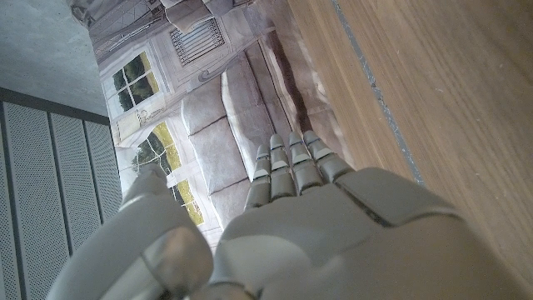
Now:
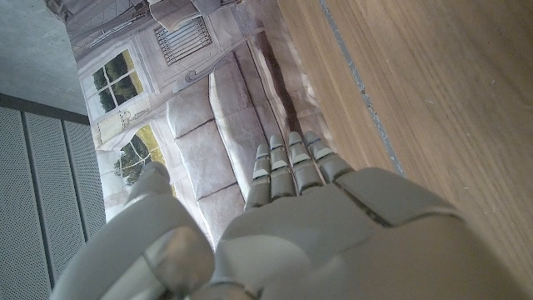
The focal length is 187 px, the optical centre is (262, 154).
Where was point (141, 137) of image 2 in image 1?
[158, 134]
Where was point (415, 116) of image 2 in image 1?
[426, 105]
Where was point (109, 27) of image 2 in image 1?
[128, 31]
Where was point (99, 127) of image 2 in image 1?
[118, 125]
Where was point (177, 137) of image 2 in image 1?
[191, 134]
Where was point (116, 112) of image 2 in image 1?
[133, 111]
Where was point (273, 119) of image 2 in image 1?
[284, 116]
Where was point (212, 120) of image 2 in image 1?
[224, 117]
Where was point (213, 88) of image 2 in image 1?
[225, 87]
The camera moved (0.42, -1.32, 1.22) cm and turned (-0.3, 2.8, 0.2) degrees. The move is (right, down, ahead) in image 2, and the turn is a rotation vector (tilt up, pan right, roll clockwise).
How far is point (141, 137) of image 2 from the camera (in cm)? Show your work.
In image 1: (158, 134)
Lens distortion: small
Corrected for the turn = (158, 134) rotated by (0.3, -2.8, -0.2) degrees = (146, 133)
Disparity in x = 146 - 141 = 5 px, too small to triangulate
Depth ≈ 60.5 cm
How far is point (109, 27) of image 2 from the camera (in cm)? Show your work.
In image 1: (128, 31)
Lens distortion: small, but non-square pixels can throw off triangulation
Depth ≈ 74.8 cm
